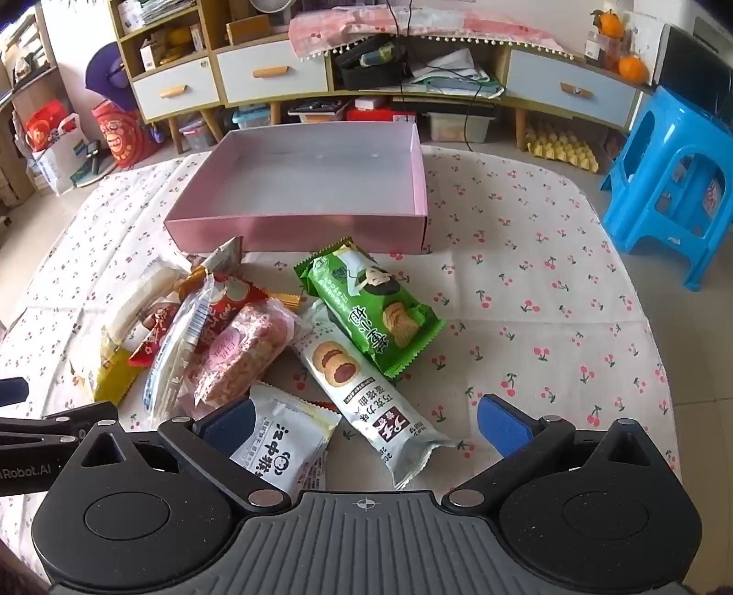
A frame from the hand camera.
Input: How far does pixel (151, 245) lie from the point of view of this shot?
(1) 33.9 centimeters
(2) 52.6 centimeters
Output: 1
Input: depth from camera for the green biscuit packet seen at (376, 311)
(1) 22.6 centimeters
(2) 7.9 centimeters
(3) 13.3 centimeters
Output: 1
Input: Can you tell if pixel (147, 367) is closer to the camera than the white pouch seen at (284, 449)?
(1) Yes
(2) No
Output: 2
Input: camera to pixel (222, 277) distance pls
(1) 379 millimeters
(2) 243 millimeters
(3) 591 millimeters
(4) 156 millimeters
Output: 2
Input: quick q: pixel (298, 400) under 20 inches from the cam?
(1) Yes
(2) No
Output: 1
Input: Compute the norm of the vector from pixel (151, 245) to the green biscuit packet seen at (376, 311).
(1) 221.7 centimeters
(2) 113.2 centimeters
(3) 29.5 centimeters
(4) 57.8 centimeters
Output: 3
